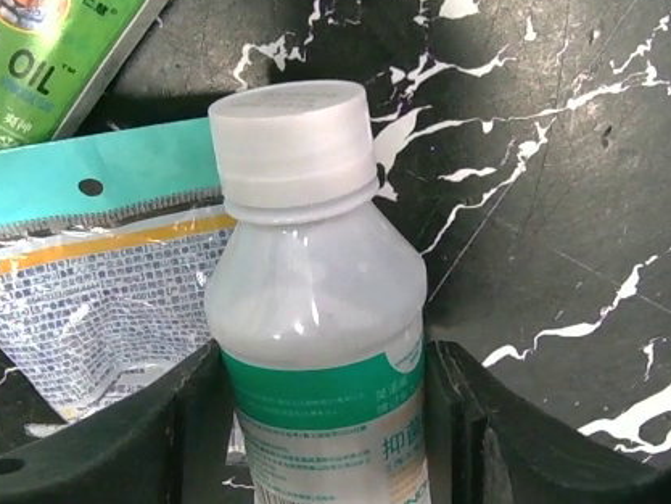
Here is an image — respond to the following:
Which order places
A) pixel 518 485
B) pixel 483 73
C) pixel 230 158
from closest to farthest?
pixel 518 485, pixel 230 158, pixel 483 73

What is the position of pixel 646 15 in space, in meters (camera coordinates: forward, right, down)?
(0.123, 0.061, -0.047)

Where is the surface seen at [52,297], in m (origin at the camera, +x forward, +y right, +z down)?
(0.143, -0.063, 0.010)

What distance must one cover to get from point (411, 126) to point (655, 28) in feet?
0.172

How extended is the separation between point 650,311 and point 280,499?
0.324 ft

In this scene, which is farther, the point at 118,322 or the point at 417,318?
the point at 118,322

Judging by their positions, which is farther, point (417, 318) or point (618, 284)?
point (618, 284)

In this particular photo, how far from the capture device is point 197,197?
0.139 m

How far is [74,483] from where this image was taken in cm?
6.4

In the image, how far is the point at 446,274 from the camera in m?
0.153

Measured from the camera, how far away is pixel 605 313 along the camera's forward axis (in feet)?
0.501

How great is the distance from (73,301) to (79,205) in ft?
0.077

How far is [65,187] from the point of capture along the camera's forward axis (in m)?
0.133

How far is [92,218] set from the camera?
0.450ft

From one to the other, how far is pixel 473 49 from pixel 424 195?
0.109 ft

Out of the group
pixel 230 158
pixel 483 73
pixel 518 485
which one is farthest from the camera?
pixel 483 73

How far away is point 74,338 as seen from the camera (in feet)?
0.488

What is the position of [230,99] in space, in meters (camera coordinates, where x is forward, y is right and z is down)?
(0.120, -0.019, -0.028)

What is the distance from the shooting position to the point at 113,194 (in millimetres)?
135

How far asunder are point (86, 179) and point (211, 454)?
0.062 m

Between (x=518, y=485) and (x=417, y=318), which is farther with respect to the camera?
(x=417, y=318)

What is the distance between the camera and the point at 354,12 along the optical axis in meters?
0.129
